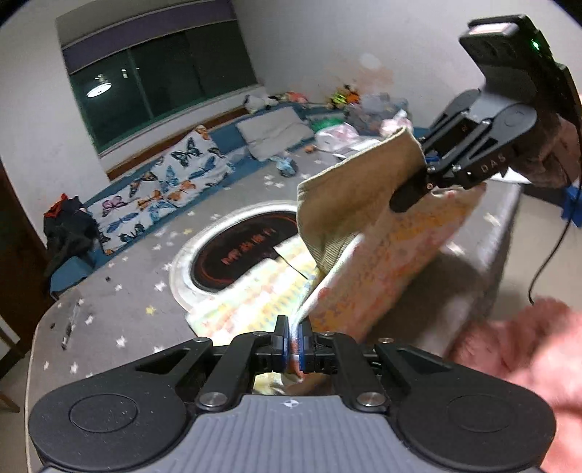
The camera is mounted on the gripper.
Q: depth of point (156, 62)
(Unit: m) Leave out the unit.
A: 2.076
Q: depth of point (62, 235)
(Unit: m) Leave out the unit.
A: 1.179
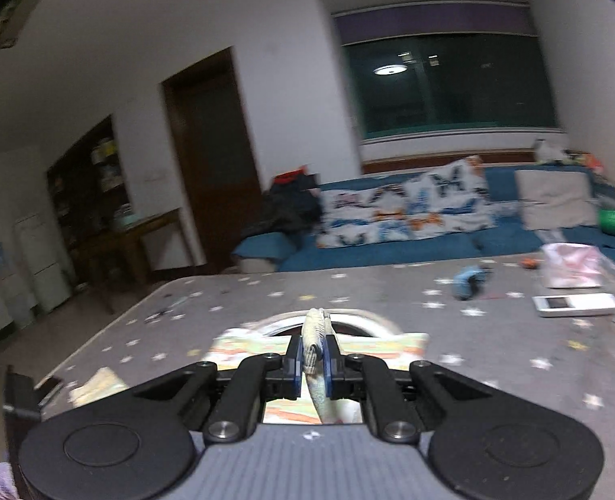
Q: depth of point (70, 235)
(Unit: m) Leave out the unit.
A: 3.560
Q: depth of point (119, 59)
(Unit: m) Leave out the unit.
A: 2.379
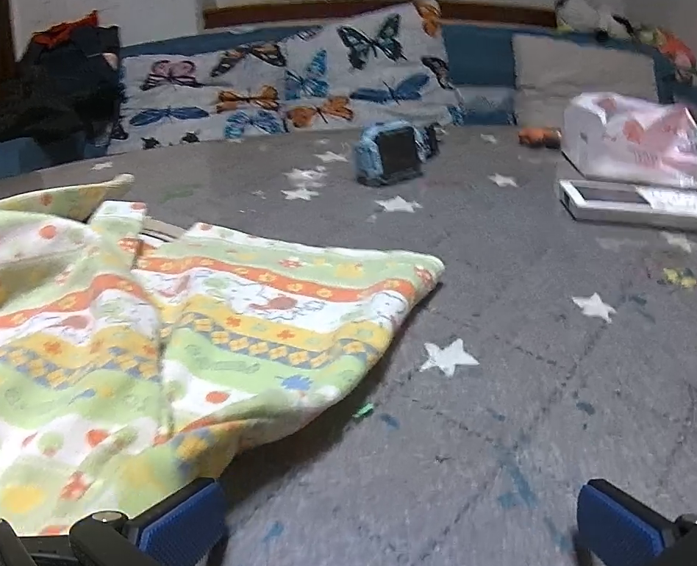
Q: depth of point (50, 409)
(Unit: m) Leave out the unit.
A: 0.178
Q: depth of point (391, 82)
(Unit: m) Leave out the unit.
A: 1.782
